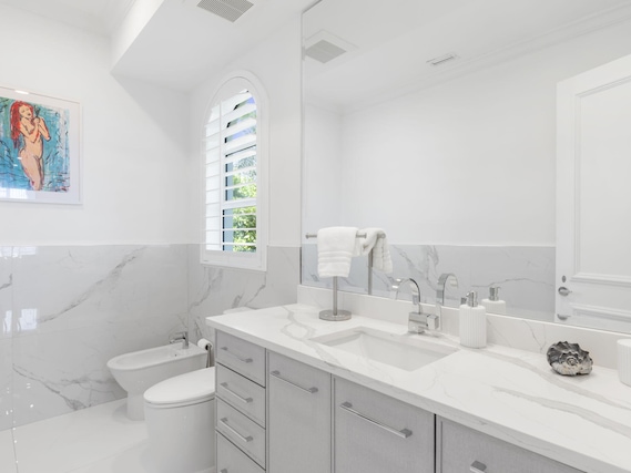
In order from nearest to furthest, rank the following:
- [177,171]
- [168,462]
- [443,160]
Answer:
1. [443,160]
2. [168,462]
3. [177,171]

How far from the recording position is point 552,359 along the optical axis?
3.25 ft

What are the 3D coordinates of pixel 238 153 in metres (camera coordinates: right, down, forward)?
(-0.53, -0.58, 2.54)

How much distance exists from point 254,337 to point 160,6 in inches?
70.2

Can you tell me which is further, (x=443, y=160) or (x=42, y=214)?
(x=42, y=214)

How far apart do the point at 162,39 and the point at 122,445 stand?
2429 millimetres

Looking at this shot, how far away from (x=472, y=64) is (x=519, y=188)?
19.9 inches

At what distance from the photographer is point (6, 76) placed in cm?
225

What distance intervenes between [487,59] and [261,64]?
1.45m

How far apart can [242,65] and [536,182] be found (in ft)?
6.57

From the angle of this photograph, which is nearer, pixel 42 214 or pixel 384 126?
pixel 384 126

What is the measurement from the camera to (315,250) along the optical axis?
200 centimetres

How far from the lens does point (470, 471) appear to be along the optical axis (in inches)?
30.7

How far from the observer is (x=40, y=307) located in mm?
2374

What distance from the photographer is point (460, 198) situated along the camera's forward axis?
55.3 inches

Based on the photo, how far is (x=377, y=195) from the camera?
1.71m

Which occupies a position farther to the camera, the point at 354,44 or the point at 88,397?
the point at 88,397

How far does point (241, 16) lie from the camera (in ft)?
6.60

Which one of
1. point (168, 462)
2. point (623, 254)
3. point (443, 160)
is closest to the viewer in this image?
point (623, 254)

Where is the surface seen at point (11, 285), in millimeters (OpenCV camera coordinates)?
(-1901, 305, 2270)

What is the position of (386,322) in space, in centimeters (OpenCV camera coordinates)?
(31, 37, 159)

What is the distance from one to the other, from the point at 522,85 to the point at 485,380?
0.96 m

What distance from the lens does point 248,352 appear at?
1.46 meters
